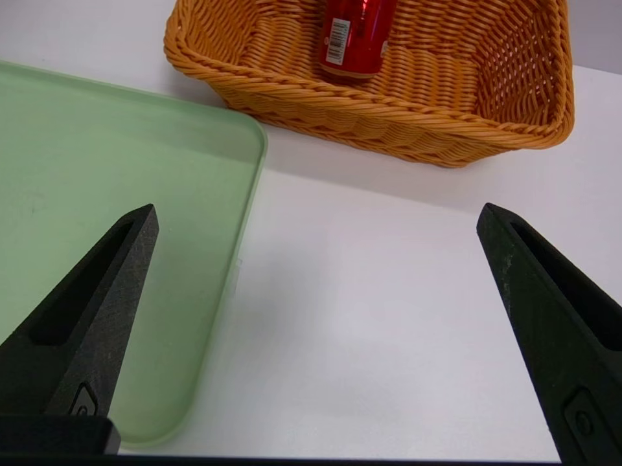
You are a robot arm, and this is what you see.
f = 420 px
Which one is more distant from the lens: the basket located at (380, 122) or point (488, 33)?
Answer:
point (488, 33)
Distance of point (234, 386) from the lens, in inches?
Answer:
11.1 inches
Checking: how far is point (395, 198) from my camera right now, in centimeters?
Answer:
36.3 centimeters
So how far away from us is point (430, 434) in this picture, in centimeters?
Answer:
28.6 centimeters
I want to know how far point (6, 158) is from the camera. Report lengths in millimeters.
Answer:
329 millimeters
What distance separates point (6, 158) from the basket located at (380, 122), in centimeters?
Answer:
30.4 centimeters
